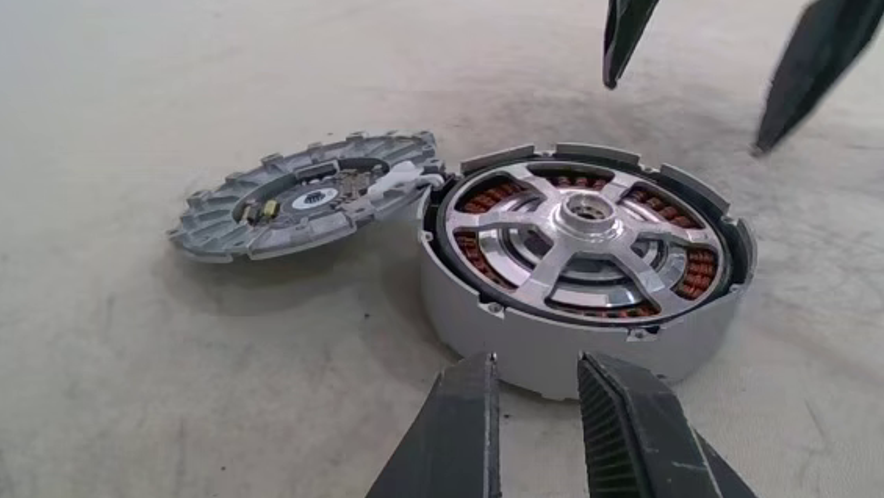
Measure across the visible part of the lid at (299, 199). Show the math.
True size ≈ 8.6 cm
Endpoints: (169, 237), (441, 159)
Apparent size = √((441 − 169)² + (237 − 159)²) = 283 px
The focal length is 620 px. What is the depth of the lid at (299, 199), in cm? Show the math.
Distance from the camera = focal length × true size / apparent size = 620 × 8.6 / 283 = 18.8 cm
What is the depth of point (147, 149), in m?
0.243
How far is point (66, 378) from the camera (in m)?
0.151
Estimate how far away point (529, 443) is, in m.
0.146
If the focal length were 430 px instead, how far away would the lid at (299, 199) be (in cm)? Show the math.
Distance from the camera = focal length × true size / apparent size = 430 × 8.6 / 283 = 13.1 cm
